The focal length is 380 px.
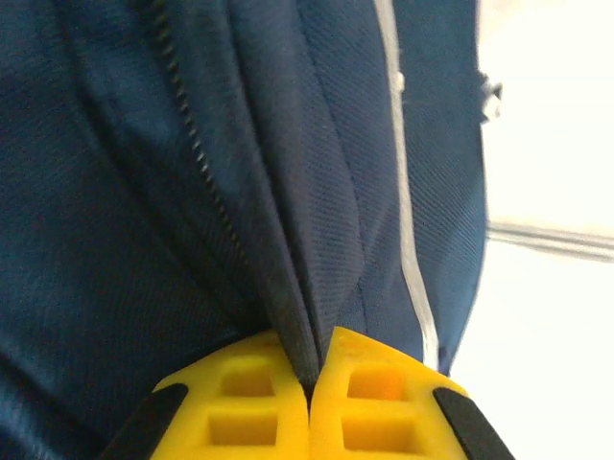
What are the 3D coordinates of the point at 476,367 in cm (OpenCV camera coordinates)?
(30.2, 24.7, 66.1)

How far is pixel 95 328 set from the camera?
0.076 m

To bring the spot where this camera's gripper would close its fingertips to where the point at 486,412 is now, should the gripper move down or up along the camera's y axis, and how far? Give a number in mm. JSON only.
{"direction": "down", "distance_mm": 278}

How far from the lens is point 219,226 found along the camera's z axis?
71 millimetres

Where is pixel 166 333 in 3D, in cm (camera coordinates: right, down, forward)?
(-3.0, 2.3, 8.0)

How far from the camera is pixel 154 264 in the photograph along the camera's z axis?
0.248 feet

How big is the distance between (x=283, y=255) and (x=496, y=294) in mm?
752

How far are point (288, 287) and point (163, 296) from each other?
29 mm

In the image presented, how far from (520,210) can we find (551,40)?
350mm

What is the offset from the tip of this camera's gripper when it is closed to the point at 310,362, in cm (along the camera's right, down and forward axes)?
(0.0, -0.5, -2.5)

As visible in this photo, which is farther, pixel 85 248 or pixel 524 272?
pixel 524 272

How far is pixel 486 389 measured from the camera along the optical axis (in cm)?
63.7

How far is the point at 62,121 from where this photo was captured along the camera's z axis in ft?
0.214

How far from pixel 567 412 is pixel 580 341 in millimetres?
116

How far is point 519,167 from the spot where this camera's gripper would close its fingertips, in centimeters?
59.9

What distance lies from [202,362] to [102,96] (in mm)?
52

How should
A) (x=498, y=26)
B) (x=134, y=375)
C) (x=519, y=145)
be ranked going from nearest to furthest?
(x=134, y=375) → (x=498, y=26) → (x=519, y=145)

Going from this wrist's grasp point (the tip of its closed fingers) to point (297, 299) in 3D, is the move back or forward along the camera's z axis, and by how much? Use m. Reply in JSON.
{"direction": "back", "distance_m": 0.029}

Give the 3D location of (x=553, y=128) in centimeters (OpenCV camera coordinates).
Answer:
(32.6, -13.1, 48.9)

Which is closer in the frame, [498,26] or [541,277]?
[498,26]

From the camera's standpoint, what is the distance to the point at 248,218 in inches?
2.41

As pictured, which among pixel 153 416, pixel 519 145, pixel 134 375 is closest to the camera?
pixel 153 416

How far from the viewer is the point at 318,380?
2.59 inches

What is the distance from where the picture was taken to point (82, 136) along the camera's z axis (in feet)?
0.219

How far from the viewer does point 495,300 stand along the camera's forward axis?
2.312 feet

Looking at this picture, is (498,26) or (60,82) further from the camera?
(498,26)

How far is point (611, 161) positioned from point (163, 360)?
2.008 feet
